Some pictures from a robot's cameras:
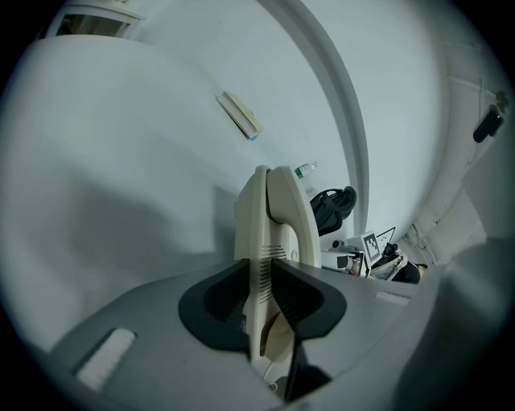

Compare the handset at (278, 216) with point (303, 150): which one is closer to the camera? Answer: The handset at (278, 216)
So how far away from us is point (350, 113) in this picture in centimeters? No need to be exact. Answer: About 71 centimetres
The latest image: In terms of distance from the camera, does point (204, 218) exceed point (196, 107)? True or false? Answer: False
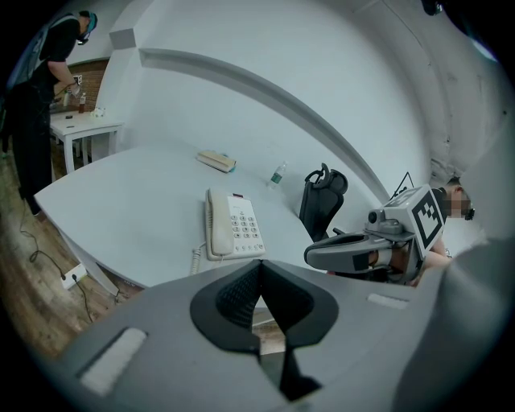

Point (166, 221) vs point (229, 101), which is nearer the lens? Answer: Point (166, 221)
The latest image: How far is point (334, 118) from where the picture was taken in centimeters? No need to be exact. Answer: About 88 centimetres
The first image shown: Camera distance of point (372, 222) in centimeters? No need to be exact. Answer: About 142 centimetres
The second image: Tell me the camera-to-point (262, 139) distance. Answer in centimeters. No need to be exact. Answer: About 106 centimetres
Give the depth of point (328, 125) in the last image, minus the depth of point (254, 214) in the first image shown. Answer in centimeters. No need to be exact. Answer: 81 centimetres
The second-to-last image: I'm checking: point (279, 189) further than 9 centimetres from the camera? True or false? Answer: True
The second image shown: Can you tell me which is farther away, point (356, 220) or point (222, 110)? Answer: Point (356, 220)
